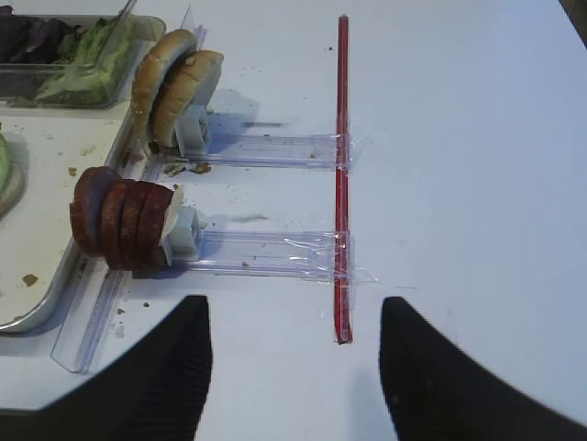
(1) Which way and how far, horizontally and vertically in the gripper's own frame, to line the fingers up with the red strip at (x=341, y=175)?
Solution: Right by 4.1 cm, down by 4.4 cm.
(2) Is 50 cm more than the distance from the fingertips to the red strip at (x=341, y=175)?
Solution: Yes.
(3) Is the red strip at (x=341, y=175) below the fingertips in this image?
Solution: No.
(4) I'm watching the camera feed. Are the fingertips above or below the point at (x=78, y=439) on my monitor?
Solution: Above.
